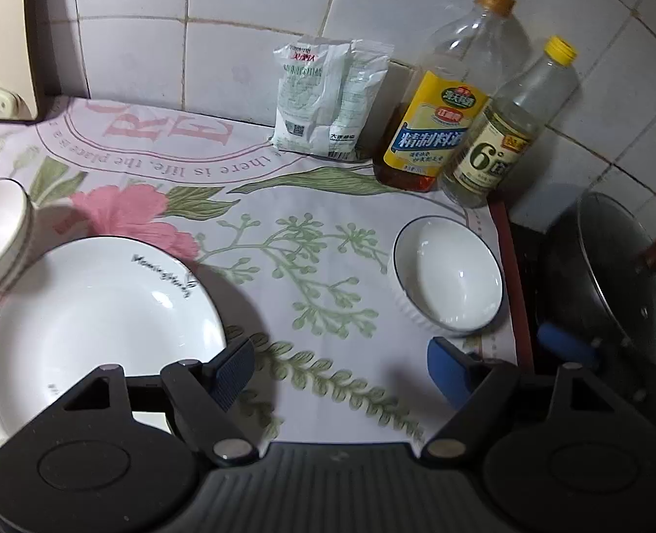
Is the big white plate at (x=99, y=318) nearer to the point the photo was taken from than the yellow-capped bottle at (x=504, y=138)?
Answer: Yep.
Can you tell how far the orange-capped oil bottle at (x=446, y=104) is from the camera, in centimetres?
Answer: About 32 cm.
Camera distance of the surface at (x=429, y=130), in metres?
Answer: About 0.35 m.
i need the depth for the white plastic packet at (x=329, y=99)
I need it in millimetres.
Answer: About 358 mm.
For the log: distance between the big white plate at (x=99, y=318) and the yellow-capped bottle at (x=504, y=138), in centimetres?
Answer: About 43 cm.
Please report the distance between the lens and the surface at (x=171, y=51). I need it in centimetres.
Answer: About 34 cm.
